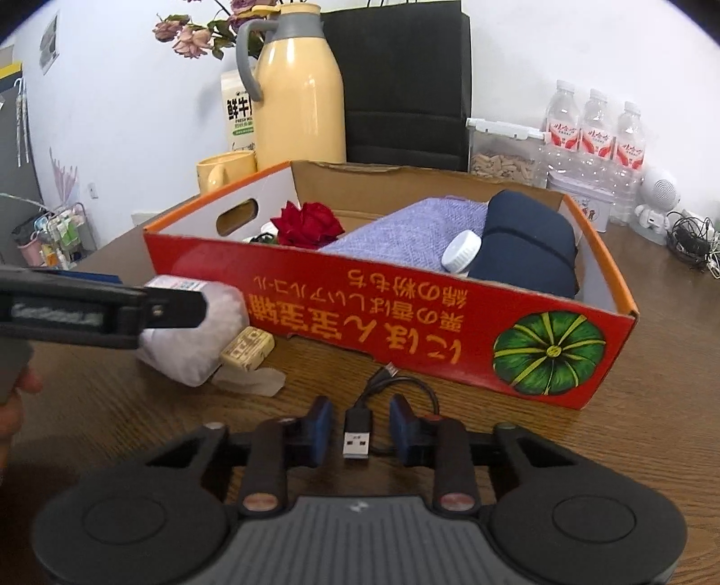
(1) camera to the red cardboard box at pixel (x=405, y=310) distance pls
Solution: Around 0.166 m.
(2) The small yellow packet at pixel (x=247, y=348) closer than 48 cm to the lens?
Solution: Yes.
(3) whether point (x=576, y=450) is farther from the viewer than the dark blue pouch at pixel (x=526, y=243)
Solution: No.
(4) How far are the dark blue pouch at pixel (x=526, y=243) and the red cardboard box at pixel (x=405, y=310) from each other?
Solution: Around 0.092 m.
